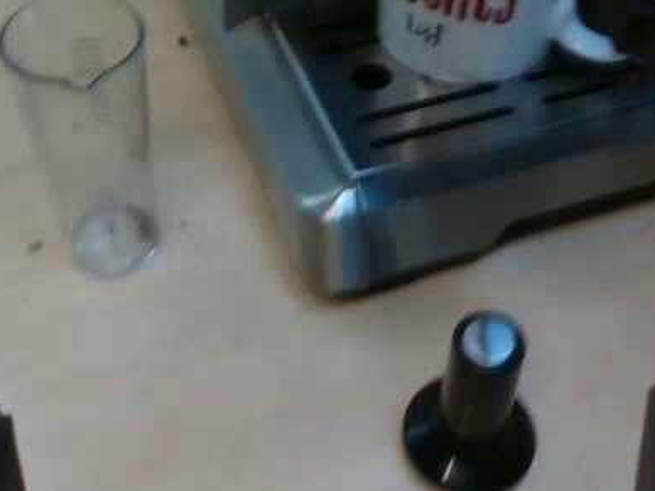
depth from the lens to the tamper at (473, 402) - 14 inches.
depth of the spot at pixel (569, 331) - 17 inches.
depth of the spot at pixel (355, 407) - 16 inches.
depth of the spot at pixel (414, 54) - 17 inches.
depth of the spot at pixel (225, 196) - 19 inches.
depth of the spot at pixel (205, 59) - 21 inches.
